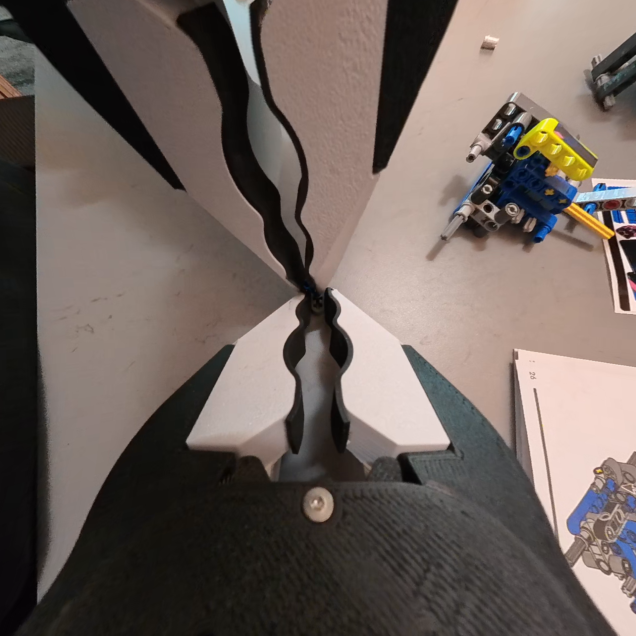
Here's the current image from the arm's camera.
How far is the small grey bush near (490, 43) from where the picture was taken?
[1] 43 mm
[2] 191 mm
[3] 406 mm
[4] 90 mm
2
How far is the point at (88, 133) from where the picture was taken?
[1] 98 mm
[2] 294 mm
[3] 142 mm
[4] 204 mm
4
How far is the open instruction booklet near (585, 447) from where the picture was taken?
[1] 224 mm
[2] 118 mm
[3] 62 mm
2
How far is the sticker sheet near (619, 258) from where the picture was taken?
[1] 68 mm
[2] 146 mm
2
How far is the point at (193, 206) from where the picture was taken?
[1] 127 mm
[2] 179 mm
2
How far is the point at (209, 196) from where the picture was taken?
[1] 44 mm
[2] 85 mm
2
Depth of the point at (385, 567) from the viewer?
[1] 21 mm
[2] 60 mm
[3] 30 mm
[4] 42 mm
4
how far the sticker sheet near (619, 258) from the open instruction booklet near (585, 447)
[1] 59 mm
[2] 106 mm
2
